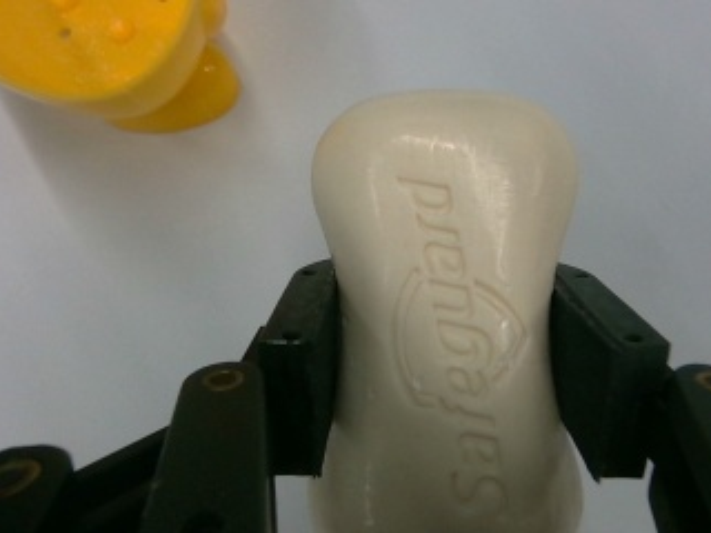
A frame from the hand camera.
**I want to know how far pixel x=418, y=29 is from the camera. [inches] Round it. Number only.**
7

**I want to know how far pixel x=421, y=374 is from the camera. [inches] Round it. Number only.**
3

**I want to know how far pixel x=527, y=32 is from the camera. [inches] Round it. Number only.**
7

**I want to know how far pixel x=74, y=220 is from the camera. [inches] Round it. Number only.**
6

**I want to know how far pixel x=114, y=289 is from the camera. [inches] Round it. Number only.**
6

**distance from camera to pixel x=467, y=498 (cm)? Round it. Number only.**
7

